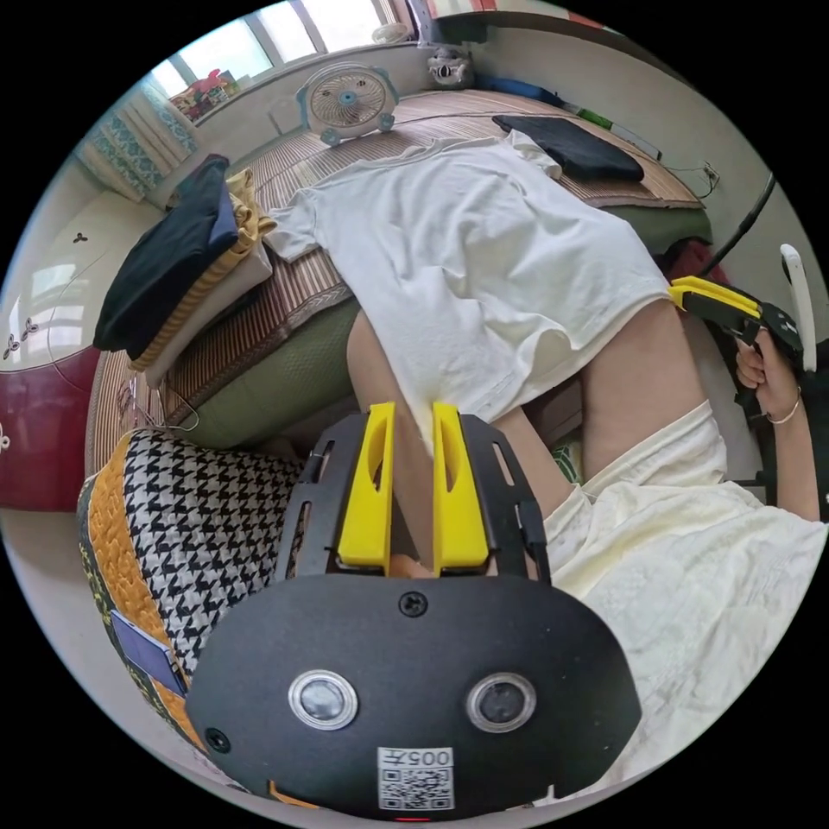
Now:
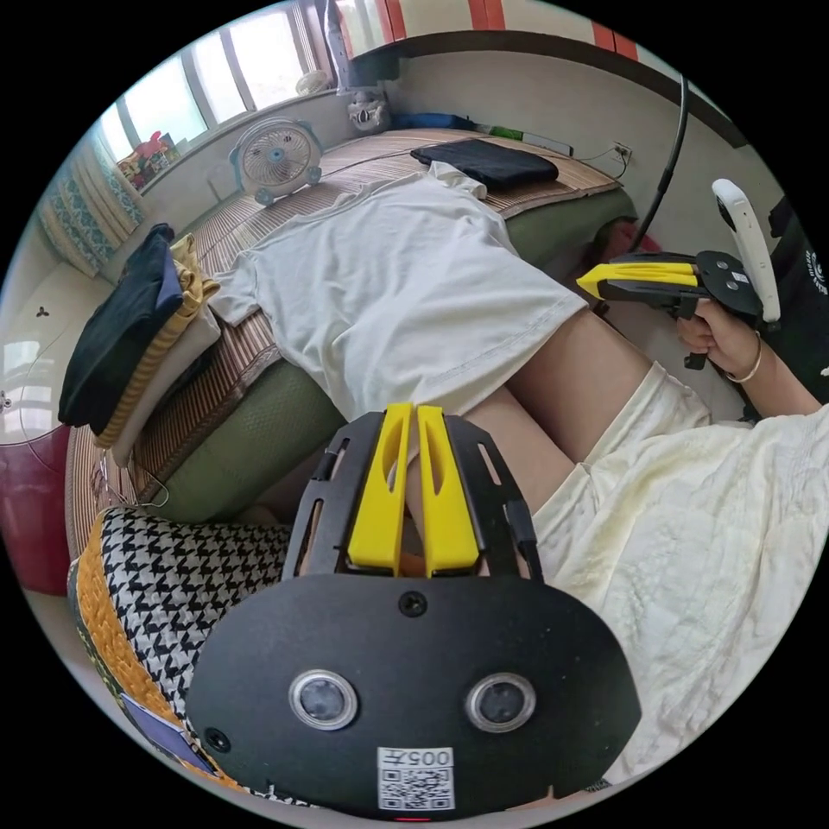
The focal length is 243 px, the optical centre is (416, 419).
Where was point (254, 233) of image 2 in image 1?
[316, 172]
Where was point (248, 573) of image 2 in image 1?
[262, 501]
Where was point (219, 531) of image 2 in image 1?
[242, 459]
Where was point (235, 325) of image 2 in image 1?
[288, 261]
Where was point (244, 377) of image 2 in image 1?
[291, 320]
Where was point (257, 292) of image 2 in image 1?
[316, 231]
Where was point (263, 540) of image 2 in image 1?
[281, 472]
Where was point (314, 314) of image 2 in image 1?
[371, 262]
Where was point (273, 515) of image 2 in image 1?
[293, 450]
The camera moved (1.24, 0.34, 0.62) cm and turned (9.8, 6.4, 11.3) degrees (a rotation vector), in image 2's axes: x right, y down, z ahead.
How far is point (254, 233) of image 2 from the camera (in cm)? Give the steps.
In image 1: (316, 172)
Lens distortion: too large to triangulate
Estimated depth: about 53.7 cm
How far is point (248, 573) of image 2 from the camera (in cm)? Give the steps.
In image 1: (262, 501)
Lens distortion: too large to triangulate
Estimated depth: about 36.2 cm
